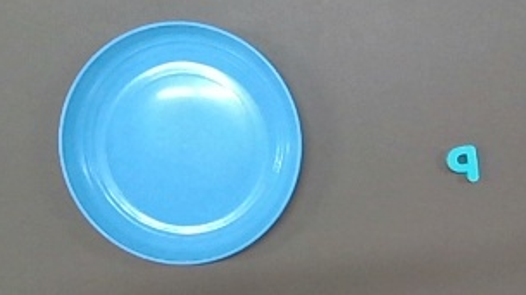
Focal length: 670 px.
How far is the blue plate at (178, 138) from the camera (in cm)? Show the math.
Physical size: about 19.6 cm
Opposite edges: (59, 143), (300, 143)
Apparent size = 300 - 59 = 241 px
Depth = focal length * physical size / apparent size = 670 * 19.6 / 241 = 54.5 cm
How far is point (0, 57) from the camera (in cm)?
55.6
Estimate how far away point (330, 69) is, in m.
0.56
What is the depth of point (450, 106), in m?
0.57
